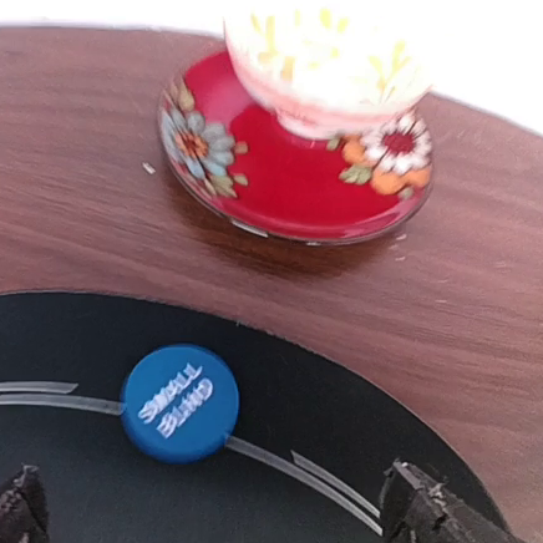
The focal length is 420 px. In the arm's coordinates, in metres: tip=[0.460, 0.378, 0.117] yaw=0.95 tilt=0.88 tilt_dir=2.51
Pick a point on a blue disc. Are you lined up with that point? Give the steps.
Blue disc: pixel (178, 392)
Spot straight below the gripper: (217, 486)
Offset right in the picture ≈ -0.015 m
Offset up in the picture ≈ 0.041 m
Picture right, in the arm's axes = (cos(yaw), sin(yaw)) = (cos(0.95), sin(0.95)) = (0.582, 0.813)
Picture up, in the arm's axes = (-sin(yaw), cos(yaw)) = (-0.813, 0.582)
Move = offset right × picture right + offset up × picture up = -0.015 × (0.582, 0.813) + 0.041 × (-0.813, 0.582) = (-0.042, 0.012) m
New position = tip + move = (0.460, 0.378) + (-0.042, 0.012) = (0.418, 0.390) m
Length of the move = √((-0.042)² + 0.012²) = 0.044 m
Lined up (within 0.02 m)? 0.044 ≥ 0.02, so no
